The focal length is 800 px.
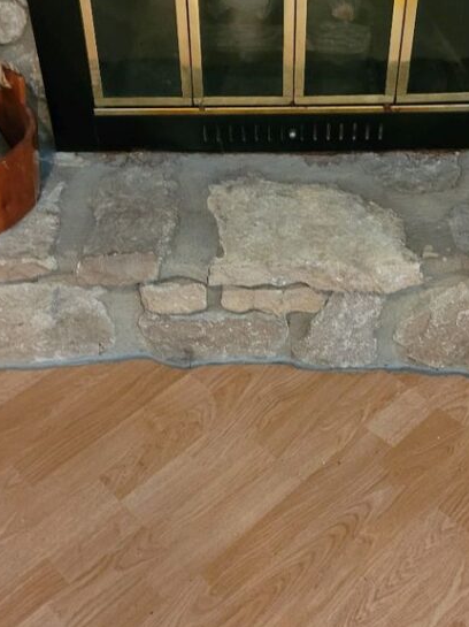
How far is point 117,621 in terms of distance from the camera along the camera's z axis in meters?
1.18

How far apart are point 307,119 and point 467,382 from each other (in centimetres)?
57

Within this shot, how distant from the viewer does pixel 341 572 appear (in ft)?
4.01

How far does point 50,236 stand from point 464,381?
788 millimetres

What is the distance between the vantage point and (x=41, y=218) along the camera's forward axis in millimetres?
1442

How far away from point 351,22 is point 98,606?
41.5 inches

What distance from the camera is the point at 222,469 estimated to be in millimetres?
1346

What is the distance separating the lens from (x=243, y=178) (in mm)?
1512

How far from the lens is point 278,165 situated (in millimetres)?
1548

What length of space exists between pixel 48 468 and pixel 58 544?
137mm

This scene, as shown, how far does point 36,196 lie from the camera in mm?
1454

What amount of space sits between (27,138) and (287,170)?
496 mm

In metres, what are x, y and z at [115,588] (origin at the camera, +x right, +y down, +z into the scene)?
(-0.17, 0.39, 1.21)

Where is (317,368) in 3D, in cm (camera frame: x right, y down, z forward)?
(15, 10, 150)

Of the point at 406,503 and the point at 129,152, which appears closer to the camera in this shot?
the point at 406,503

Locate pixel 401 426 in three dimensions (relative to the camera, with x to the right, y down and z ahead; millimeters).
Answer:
(285, 189, 1403)

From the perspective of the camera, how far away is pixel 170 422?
4.64 feet

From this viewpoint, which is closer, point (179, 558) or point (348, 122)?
point (179, 558)

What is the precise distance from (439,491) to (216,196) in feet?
2.08

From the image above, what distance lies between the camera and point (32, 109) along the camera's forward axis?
1507 mm

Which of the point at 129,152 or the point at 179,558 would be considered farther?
the point at 129,152
